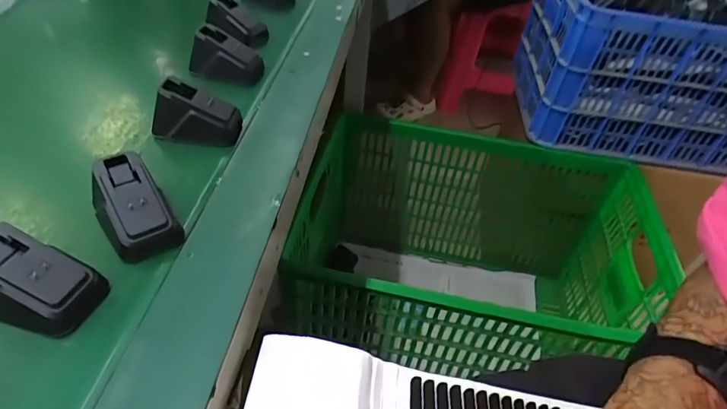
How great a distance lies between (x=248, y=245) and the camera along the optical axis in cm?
31.3

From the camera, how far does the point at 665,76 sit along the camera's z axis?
862mm

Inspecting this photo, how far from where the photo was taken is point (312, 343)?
284mm

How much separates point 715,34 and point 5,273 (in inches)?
40.55

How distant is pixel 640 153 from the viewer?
96.6 centimetres

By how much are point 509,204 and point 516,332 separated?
421 mm

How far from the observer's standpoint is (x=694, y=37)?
2.623 ft

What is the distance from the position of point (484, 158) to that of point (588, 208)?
29.0 cm

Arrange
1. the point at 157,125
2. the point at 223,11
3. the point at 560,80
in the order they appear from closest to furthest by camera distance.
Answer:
the point at 157,125 < the point at 223,11 < the point at 560,80

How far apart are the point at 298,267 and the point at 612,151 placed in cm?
71.7

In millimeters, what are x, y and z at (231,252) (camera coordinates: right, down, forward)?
(-88, 32, 307)

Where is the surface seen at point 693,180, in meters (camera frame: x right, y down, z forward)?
(0.718, -0.052, 0.996)

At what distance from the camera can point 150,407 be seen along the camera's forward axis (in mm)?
231

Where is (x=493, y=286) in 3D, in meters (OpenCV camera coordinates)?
(0.343, 0.216, 1.211)

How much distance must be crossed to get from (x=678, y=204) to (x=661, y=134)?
209 millimetres

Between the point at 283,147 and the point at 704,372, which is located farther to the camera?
the point at 283,147

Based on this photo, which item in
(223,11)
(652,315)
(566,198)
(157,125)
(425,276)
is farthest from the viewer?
(425,276)

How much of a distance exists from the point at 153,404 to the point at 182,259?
0.300 ft

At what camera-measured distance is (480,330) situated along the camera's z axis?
74.8 centimetres

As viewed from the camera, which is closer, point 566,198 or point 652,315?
point 652,315

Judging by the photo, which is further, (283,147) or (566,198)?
(566,198)

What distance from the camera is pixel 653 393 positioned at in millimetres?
250

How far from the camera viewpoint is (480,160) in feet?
3.339
